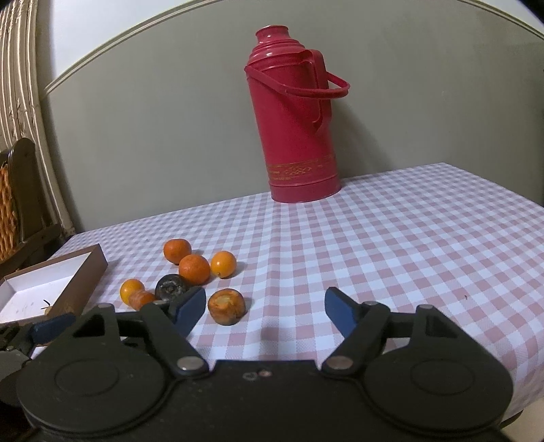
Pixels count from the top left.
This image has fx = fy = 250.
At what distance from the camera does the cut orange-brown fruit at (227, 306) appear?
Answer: 218 millimetres.
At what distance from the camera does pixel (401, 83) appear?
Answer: 490 millimetres.
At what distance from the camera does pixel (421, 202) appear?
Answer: 365 millimetres.
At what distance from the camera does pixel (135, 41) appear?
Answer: 483 millimetres.
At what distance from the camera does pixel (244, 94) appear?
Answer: 542 millimetres.
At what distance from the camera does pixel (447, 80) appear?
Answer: 461 millimetres.
